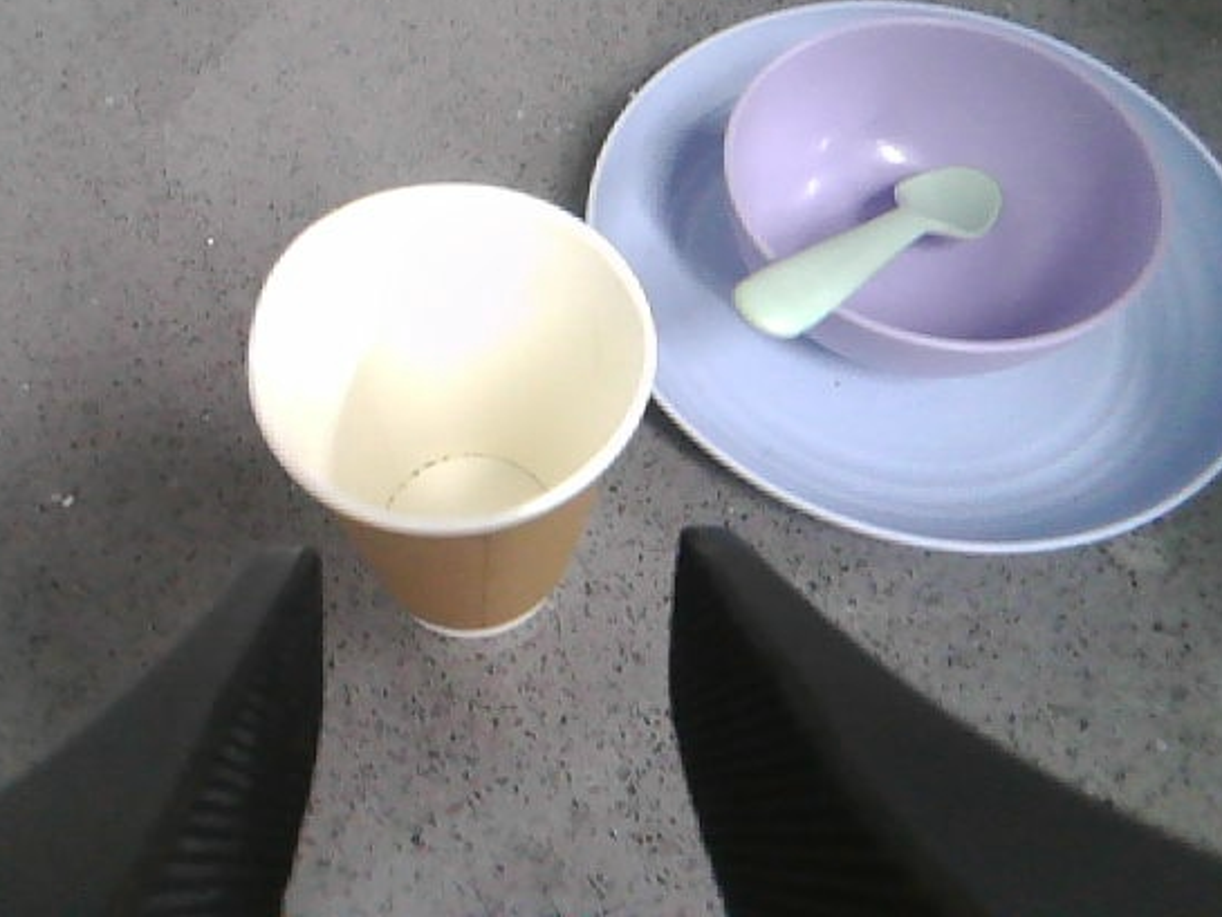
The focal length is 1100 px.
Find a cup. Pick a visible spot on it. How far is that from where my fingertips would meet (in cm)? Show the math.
Where the fingertips would meet: pixel (494, 611), depth ~ 12.0 cm
Cup: pixel (456, 344), depth ~ 29.3 cm
Forward = object depth - fingertip depth = 29.3 - 12.0 = 17.3 cm
Right of the fingertips ~ -1.0 cm
Down from the fingertips ~ -2.8 cm
Total distance = sqrt(forward**2 + right**2 + down**2) = sqrt(17.3**2 + (-1.0)**2 + (-2.8)**2) = 17.6 cm
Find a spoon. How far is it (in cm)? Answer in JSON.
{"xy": [954, 200], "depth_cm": 39.4}
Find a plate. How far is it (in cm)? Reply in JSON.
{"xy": [1068, 447], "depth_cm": 35.5}
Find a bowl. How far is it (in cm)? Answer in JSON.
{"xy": [873, 104], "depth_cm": 40.1}
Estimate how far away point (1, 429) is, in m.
0.379
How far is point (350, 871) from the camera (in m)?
0.304
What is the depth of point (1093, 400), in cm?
36.4
